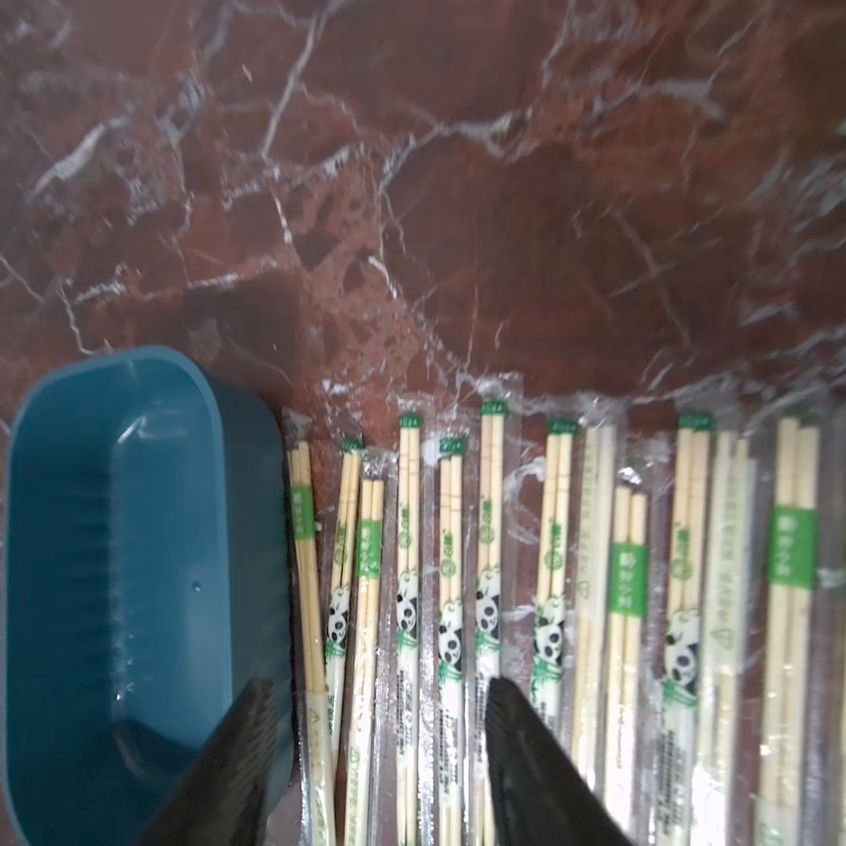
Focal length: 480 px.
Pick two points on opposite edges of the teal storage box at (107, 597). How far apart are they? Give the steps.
True size ≈ 16.2 cm
Edge pixels: (3, 600), (288, 592)
Apparent size = √((288 - 3)² + (600 - 592)²) = 285 px
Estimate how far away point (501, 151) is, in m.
0.234
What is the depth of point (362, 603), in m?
0.244
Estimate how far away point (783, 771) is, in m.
0.170
